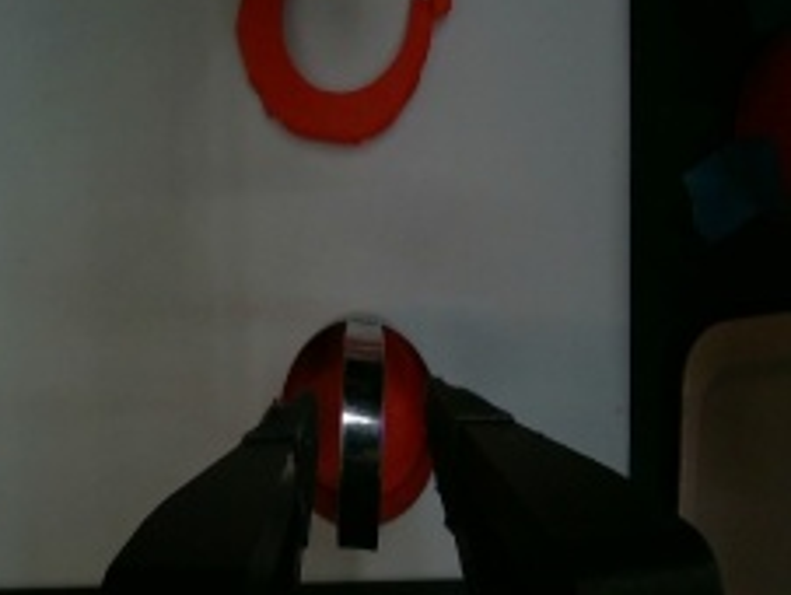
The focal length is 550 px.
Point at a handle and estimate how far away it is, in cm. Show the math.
Position in the image: (369, 432)
Endpoints: (342, 434), (381, 435)
Apparent size = √((381 - 342)² + (435 - 434)²) = 39 px
True size ≈ 1.1 cm
Depth = focal length × true size / apparent size = 550 × 1.1 / 39 = 15.5 cm
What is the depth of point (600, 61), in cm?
21.0
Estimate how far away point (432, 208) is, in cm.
21.3
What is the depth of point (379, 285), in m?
0.21
